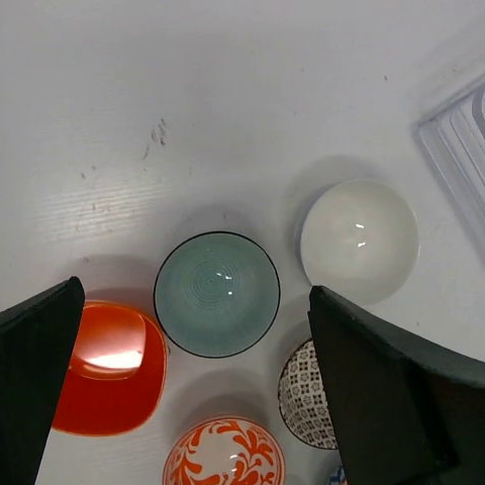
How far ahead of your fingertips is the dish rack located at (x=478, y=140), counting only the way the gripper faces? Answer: The dish rack is 28.9 centimetres ahead.
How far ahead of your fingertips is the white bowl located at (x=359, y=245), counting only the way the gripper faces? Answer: The white bowl located at (x=359, y=245) is 17.9 centimetres ahead.
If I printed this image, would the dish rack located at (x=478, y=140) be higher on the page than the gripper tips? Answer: Yes.
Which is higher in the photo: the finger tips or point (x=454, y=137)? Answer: Point (x=454, y=137) is higher in the photo.
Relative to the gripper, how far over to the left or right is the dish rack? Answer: Roughly 30.0 centimetres to the right.
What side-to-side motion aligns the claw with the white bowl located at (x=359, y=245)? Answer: Just about 15.6 centimetres to the right.
